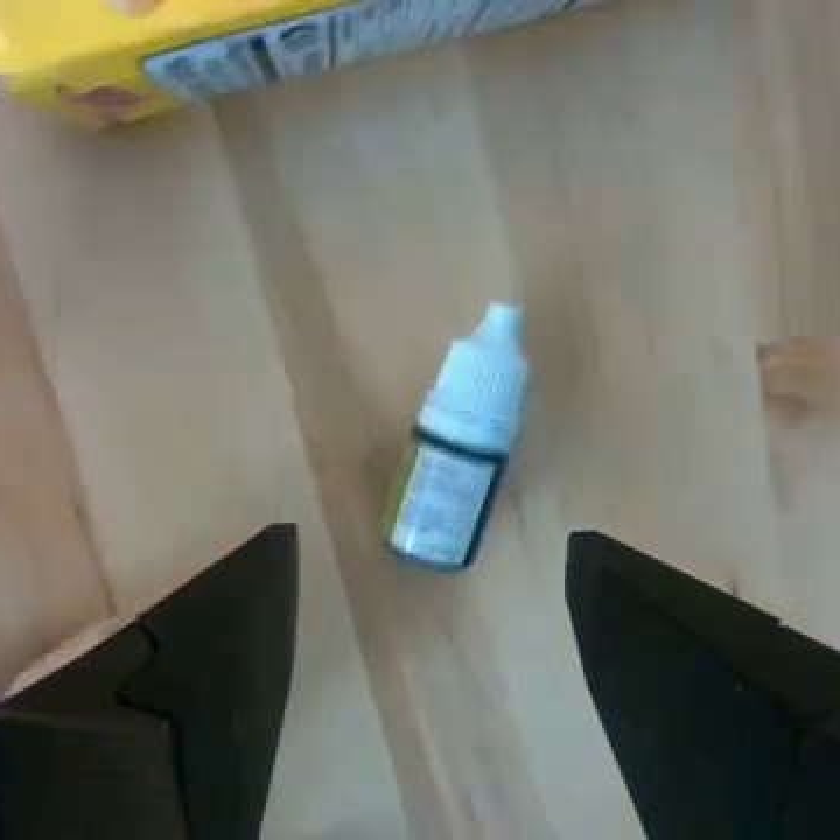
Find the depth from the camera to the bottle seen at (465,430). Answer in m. about 0.133 m
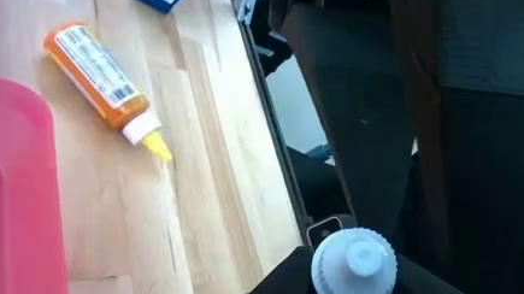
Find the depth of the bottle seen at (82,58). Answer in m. about 0.283 m
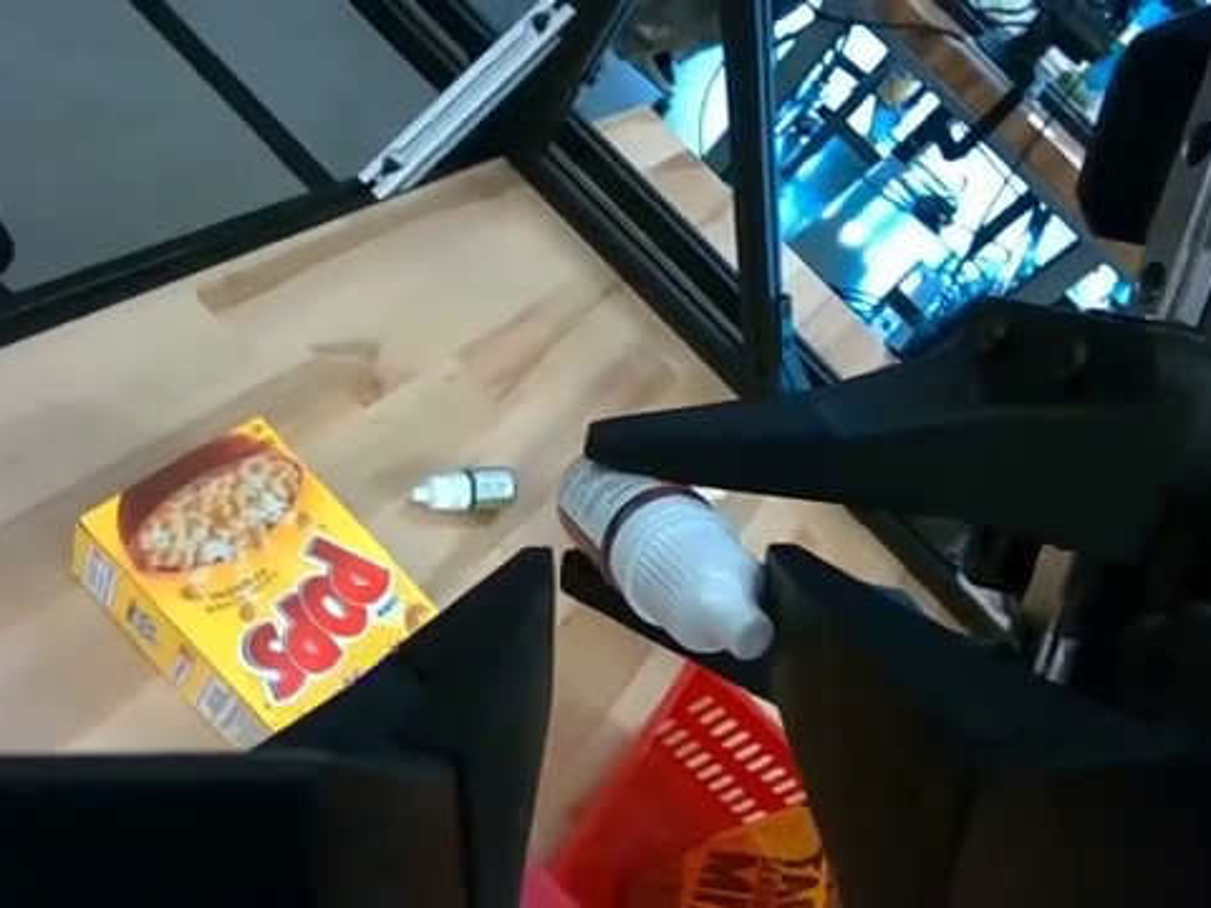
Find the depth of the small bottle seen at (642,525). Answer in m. about 0.116 m
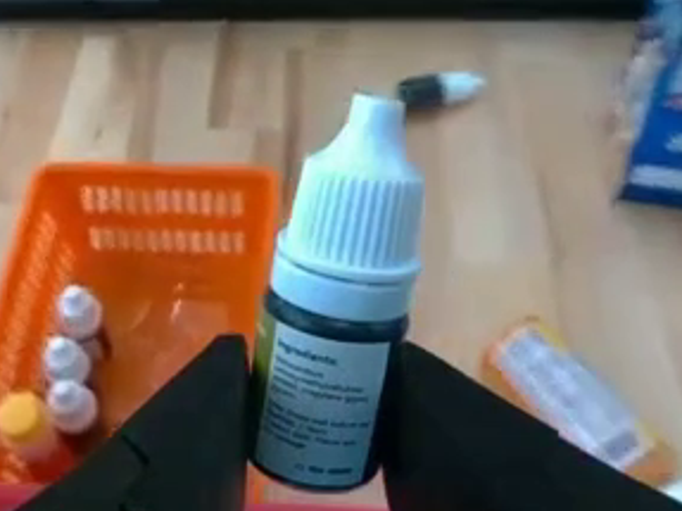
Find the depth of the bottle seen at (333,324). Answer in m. about 0.089 m
